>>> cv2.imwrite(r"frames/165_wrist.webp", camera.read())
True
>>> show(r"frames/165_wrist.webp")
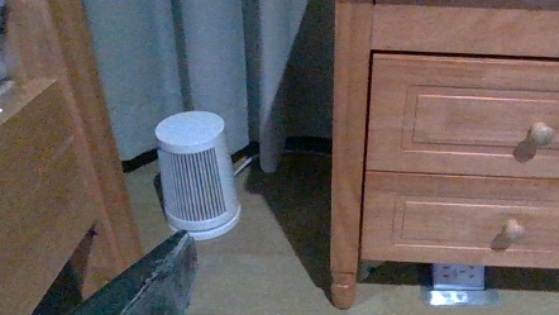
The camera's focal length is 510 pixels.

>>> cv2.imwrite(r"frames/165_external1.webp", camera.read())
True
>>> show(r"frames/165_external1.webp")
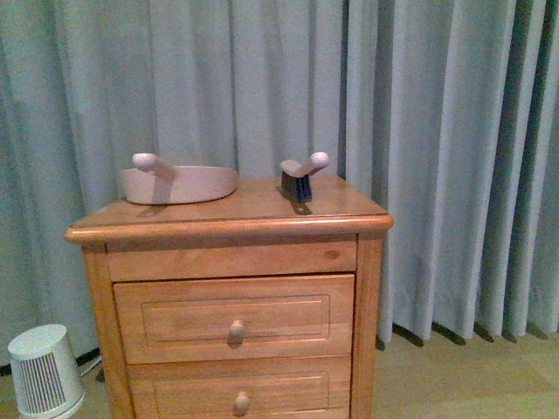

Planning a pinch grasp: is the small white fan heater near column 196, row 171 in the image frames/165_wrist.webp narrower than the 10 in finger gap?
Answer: Yes
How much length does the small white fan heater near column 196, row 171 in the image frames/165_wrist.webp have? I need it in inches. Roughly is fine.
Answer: 9
